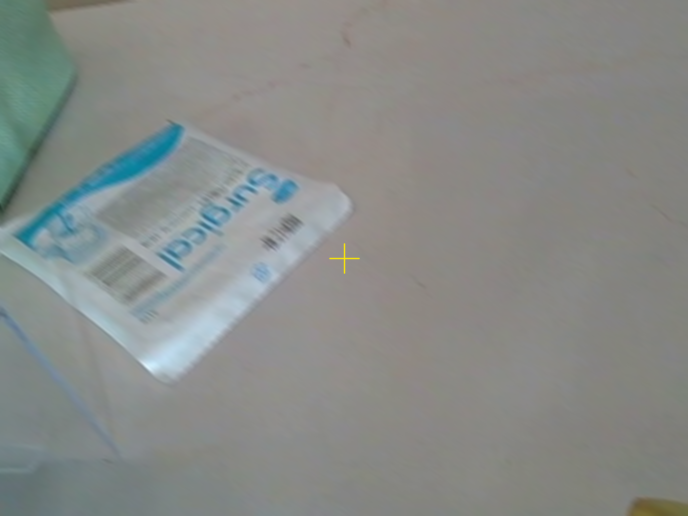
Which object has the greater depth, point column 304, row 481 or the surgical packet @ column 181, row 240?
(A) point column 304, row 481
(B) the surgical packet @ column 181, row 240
B

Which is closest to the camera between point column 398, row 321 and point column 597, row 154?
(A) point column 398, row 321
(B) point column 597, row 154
A

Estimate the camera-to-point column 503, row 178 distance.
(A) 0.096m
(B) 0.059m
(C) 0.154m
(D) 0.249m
D

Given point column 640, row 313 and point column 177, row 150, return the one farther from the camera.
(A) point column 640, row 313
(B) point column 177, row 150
B

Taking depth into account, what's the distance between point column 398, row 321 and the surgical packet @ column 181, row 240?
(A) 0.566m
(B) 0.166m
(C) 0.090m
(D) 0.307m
C

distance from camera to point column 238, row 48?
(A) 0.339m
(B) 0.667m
A

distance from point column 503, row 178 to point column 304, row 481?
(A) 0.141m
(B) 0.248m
A

